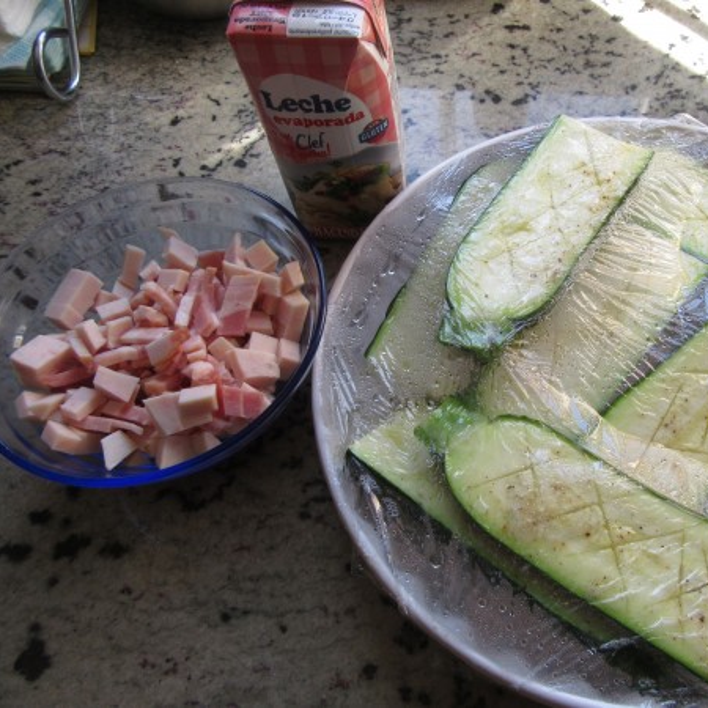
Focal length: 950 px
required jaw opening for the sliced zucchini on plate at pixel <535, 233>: 44 millimeters
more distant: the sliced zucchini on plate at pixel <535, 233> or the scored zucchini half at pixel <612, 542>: the sliced zucchini on plate
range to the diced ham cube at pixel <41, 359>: 391 millimeters
